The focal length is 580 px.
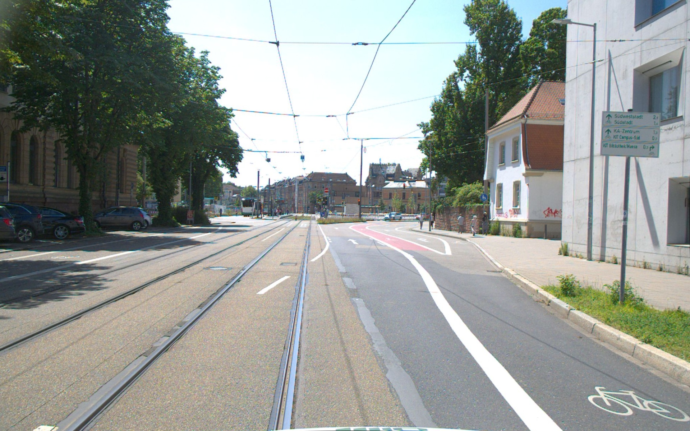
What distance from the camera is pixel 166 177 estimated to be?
1792 inches

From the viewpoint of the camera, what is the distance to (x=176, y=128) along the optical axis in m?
42.5

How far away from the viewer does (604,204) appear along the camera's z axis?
21433mm

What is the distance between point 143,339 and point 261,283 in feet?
17.2

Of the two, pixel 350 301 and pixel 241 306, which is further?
pixel 350 301

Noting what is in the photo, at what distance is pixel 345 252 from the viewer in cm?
2193

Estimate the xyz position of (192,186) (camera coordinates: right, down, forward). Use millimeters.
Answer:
(-15769, -2448, 57770)

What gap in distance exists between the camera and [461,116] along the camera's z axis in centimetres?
5839

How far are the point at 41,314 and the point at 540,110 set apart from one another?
38.4m

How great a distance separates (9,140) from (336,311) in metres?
31.2

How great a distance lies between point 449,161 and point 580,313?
51.5 metres

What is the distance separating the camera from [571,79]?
24601 millimetres

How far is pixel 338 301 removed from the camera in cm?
988

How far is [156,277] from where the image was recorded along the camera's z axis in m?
12.3

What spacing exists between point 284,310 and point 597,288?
23.4 ft

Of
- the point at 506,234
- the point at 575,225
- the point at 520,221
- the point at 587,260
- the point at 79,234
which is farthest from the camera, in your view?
the point at 506,234

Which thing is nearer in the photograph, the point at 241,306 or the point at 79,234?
the point at 241,306

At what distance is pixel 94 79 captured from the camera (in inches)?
1072

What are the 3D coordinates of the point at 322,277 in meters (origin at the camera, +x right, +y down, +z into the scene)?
(-0.64, 1.42, 13.32)

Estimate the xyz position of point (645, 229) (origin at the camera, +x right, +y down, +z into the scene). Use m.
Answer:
(9.51, 0.54, 18.75)

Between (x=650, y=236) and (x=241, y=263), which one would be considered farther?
(x=650, y=236)

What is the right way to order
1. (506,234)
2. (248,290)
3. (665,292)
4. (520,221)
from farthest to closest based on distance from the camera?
(506,234) > (520,221) > (665,292) > (248,290)

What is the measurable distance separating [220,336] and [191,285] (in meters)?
4.51
